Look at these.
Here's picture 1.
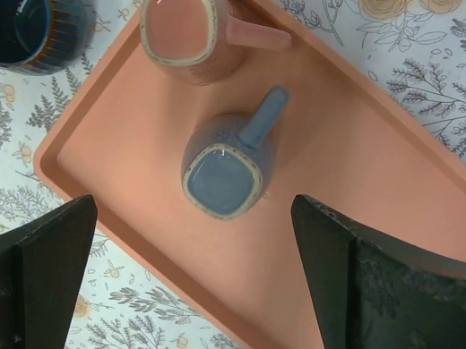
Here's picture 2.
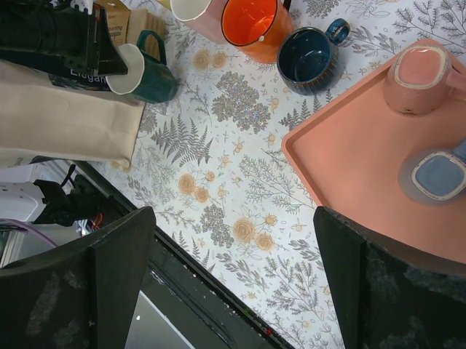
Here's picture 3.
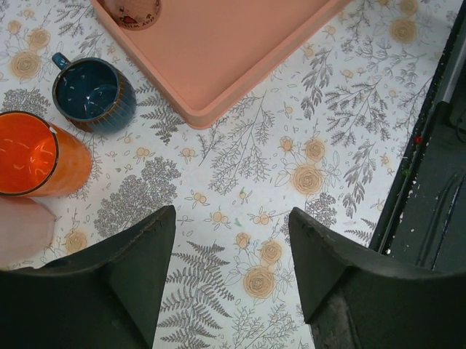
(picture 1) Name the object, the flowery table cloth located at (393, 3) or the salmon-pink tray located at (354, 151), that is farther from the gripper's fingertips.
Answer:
The flowery table cloth
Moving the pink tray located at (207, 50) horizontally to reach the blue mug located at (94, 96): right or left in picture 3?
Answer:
Left
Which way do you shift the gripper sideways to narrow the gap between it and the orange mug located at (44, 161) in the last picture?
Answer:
Left
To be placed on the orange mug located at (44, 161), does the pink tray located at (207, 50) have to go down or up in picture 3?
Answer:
Down
